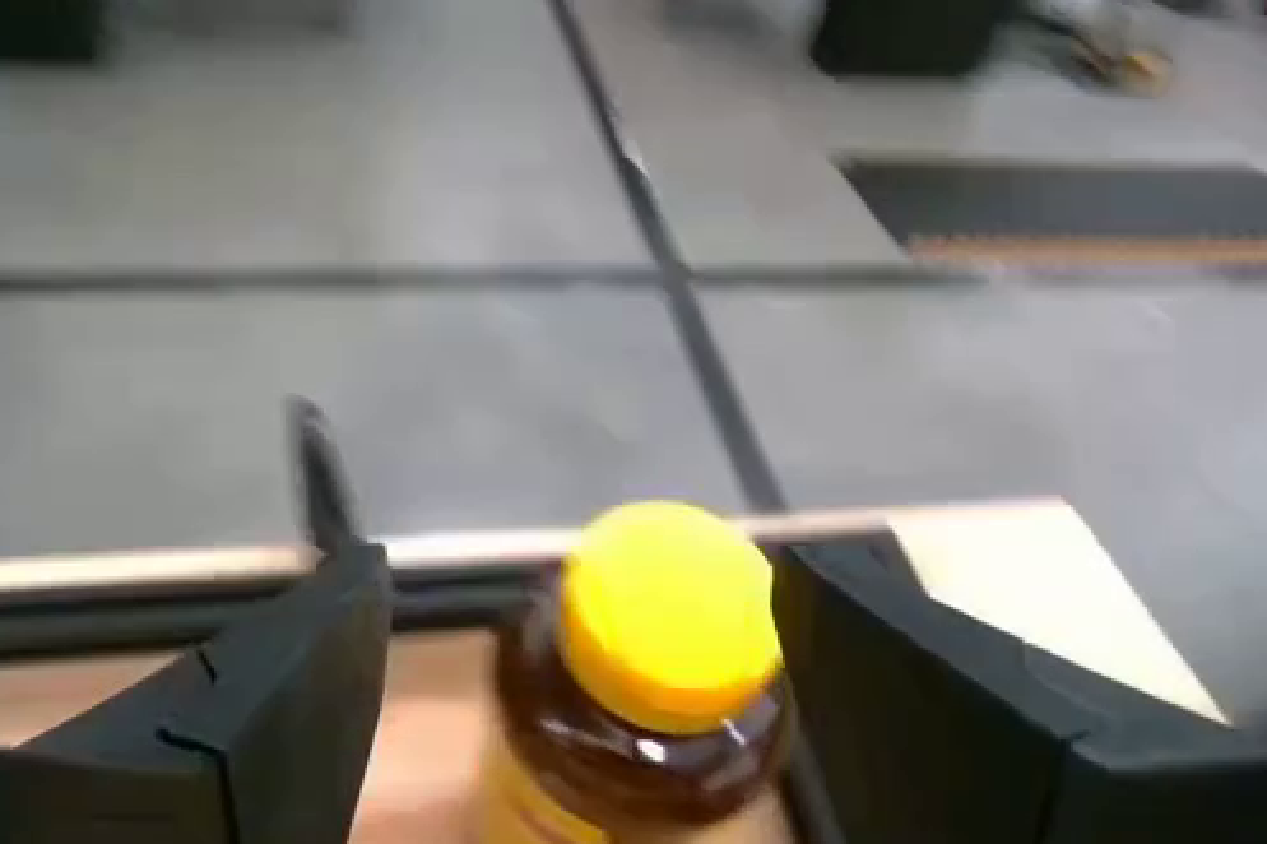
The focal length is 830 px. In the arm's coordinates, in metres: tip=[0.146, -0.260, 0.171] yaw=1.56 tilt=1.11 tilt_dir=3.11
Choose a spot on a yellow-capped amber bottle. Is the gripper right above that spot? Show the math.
Yellow-capped amber bottle: at (638, 659)
Where the gripper would land: (544, 791)
Gap right in the picture ~ 0.014 m
Gap up in the picture ~ 0.011 m
Picture right, in the arm's axes = (cos(yaw), sin(yaw)) = (cos(1.56), sin(1.56)) = (0.011, 1.000)
Picture up, in the arm's axes = (-sin(yaw), cos(yaw)) = (-1.000, 0.011)
Move = gap right * picture right + gap up * picture up = 0.014 * (0.011, 1.000) + 0.011 * (-1.000, 0.011) = (-0.011, 0.014) m
Goal = tip + move = (0.146, -0.260) + (-0.011, 0.014) = (0.135, -0.246) m
Distance to move = sqrt((-0.011)**2 + 0.014**2) = 0.018 m
Lined up (within 0.02 m)? 0.018 < 0.02, so yes
